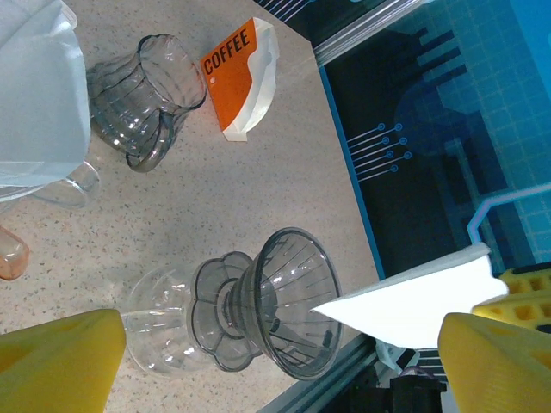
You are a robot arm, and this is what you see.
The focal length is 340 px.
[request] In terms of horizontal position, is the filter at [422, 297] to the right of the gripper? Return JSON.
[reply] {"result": true}
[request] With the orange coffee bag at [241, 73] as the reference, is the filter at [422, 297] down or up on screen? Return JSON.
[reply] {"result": "down"}
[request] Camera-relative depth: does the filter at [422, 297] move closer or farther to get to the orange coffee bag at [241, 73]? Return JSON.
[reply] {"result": "farther"}
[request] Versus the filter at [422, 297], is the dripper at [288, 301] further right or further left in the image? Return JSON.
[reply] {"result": "left"}
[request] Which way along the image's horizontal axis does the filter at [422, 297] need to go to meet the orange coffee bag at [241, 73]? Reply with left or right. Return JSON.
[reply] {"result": "left"}
